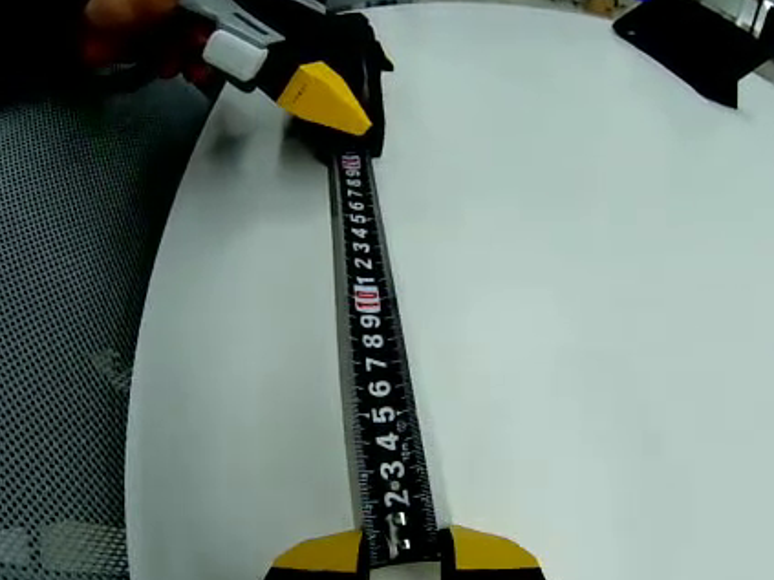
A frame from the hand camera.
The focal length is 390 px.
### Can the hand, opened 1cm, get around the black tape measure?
no

